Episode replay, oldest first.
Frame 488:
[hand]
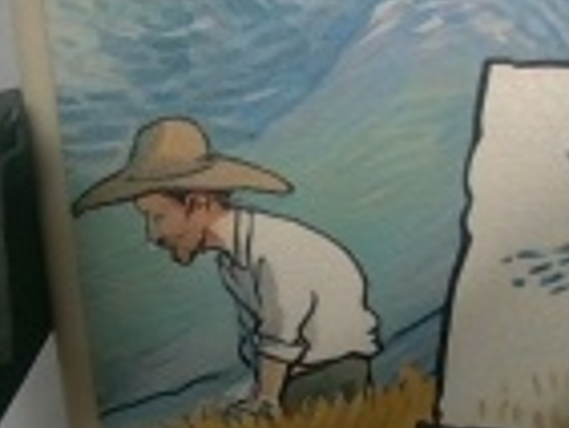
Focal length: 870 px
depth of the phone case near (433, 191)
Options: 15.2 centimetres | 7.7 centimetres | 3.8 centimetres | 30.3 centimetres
7.7 centimetres
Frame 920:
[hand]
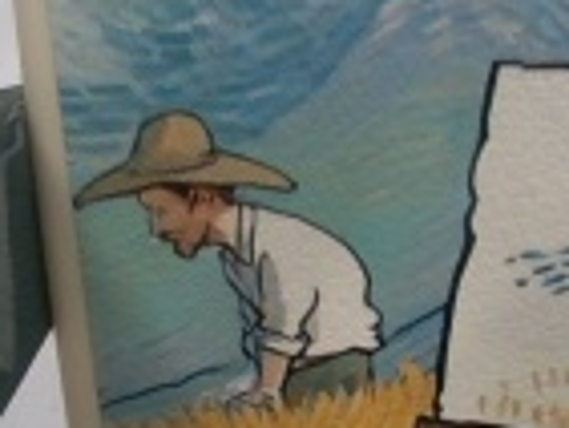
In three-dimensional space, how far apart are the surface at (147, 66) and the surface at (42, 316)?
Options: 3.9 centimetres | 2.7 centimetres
2.7 centimetres
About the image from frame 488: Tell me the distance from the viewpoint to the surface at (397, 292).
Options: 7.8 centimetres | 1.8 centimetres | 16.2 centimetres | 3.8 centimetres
7.8 centimetres
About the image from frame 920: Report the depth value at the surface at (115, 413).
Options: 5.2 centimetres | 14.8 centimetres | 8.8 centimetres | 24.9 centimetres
8.8 centimetres
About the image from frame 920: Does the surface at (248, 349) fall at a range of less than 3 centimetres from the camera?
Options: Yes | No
No
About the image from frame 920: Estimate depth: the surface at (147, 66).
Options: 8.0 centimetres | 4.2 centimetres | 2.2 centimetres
8.0 centimetres
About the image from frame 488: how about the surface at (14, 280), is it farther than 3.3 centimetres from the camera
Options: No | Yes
Yes
